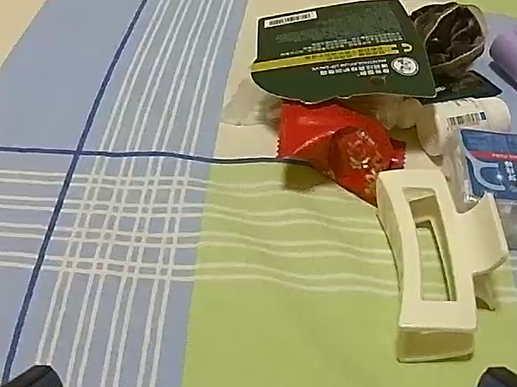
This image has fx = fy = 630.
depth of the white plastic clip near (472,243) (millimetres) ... 250
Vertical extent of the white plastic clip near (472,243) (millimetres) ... 33
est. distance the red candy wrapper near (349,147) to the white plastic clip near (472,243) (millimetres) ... 78
